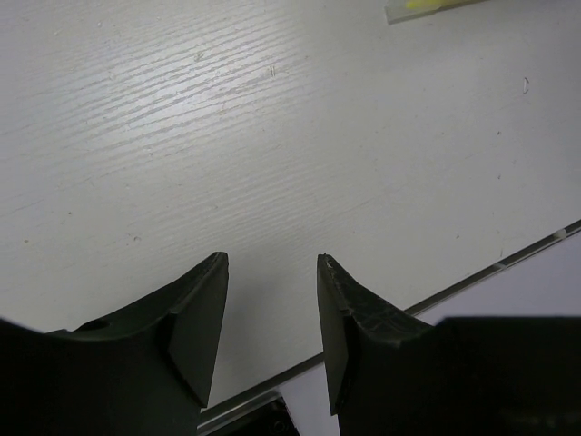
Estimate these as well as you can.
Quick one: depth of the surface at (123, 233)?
229 millimetres
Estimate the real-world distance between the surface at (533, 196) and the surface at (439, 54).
144 millimetres
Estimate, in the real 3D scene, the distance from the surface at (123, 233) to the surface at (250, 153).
97 millimetres
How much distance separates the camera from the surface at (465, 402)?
35 millimetres
